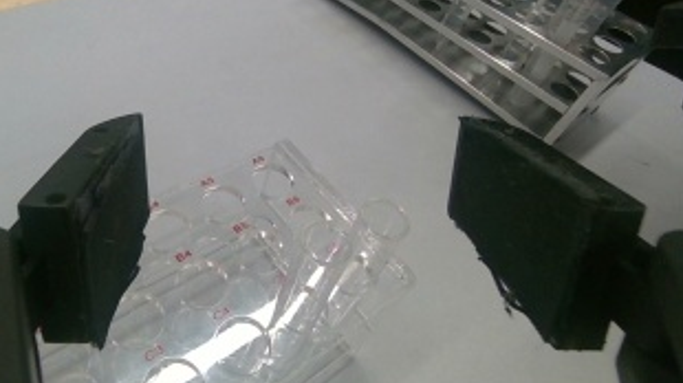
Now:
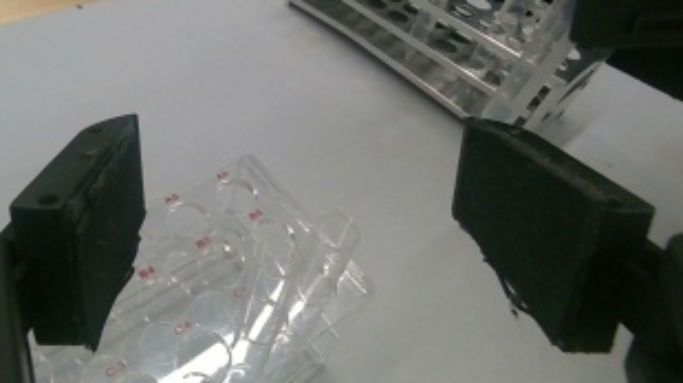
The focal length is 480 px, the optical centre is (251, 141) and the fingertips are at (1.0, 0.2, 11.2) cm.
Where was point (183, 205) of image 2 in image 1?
[218, 190]
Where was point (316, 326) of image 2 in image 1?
[351, 316]
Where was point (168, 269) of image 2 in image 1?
[201, 254]
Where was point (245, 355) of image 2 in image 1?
[277, 343]
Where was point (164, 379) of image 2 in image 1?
[199, 365]
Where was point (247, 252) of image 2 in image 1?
[285, 238]
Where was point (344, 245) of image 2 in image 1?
[391, 233]
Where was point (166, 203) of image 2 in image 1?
[202, 186]
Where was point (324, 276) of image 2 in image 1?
[364, 265]
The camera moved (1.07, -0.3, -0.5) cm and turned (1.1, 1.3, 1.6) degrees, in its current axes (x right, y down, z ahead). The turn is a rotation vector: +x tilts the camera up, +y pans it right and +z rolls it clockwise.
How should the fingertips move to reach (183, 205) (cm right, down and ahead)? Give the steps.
In image 1: (218, 190)
Lens distortion: small
Without the rotation = (218, 190) rotated by (-1.1, -1.3, -1.6) degrees = (208, 200)
Parallax in x = 208 - 183 = 25 px
Pixels from centre = 208 - 251 = -43 px
Depth = (focal length * move right - pixels from centre * move ahead) / parallax = (480 * 1.07 - (-43) * (-0.5)) / 25 = (513.6 - 21.5) / 25 = 492.1 / 25 = 19.7 cm
Right of the camera = (x - centre x) * depth / focal length = (183 - 251) * 19.7 / 480 = -2.8 cm
Down from the camera = (y - centre y) * depth / focal length = (205 - 141) * 19.7 / 480 = 2.6 cm
Offset = (right, down, depth) - fingertips = (-2.8, 2.6, 19.7) - (1.0, 0.2, 11.2) = (-3.8, 2.4, 8.5) cm
Would closing now pinch that exact spot? no
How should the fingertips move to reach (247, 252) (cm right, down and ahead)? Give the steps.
In image 1: (285, 238)
Lens distortion: small
Without the rotation = (285, 238) rotated by (-1.1, -1.3, -1.6) degrees = (277, 247)
Parallax in x = 277 - 247 = 30 px
Pixels from centre = 277 - 251 = 26 px
Depth = (focal length * move right - pixels from centre * move ahead) / parallax = (480 * 1.07 - 26 * (-0.5)) / 30 = (513.6 - (-13)) / 30 = 526.6 / 30 = 17.6 cm
Right of the camera = (x - centre x) * depth / focal length = (247 - 251) * 17.6 / 480 = -0.1 cm
Down from the camera = (y - centre y) * depth / focal length = (252 - 141) * 17.6 / 480 = 4.1 cm
Offset = (right, down, depth) - fingertips = (-0.1, 4.1, 17.6) - (1.0, 0.2, 11.2) = (-1.1, 3.9, 6.4) cm
Would closing now pinch that exact spot? no
